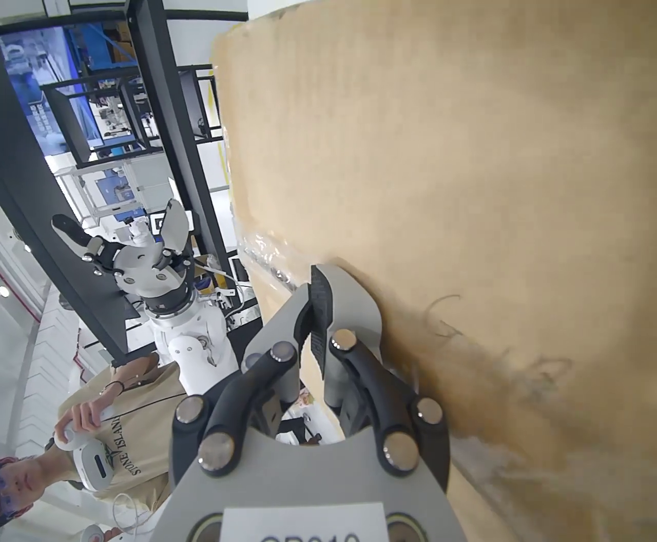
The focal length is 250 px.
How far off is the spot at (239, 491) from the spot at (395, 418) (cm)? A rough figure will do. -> Estimated: 4 cm.
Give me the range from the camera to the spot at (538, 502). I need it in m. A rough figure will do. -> Maybe 0.06 m.
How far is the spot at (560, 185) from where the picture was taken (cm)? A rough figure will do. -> Roughly 4 cm from the viewpoint.
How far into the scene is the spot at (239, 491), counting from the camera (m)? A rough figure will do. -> Somewhere near 0.05 m.
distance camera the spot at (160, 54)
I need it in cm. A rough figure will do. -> Its depth is about 43 cm.
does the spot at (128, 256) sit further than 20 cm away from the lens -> Yes.
